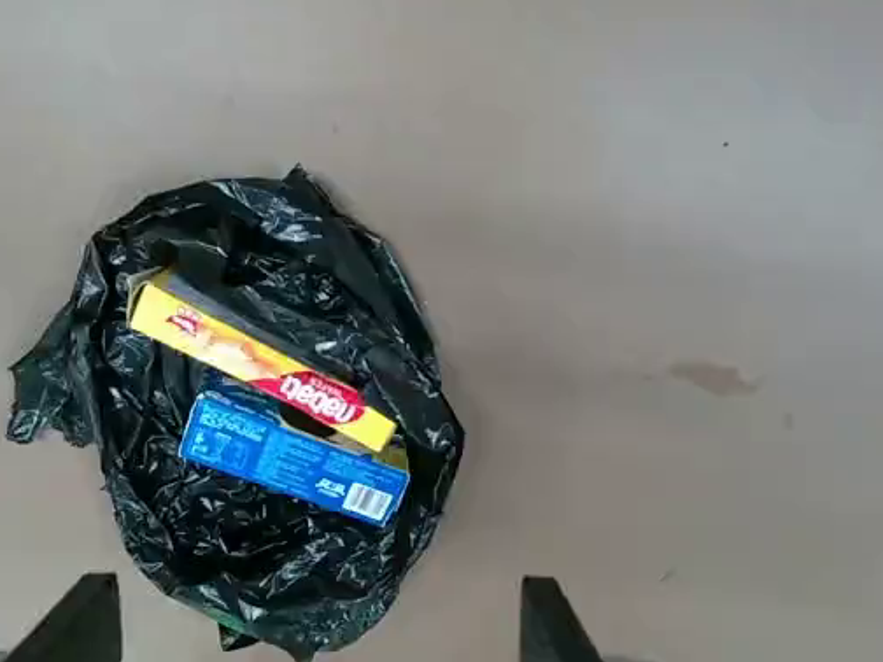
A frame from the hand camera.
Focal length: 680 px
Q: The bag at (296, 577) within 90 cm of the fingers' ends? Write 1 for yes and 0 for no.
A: 1
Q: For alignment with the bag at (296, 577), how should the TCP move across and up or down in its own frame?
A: left: 5.2 cm, then down: 17.7 cm
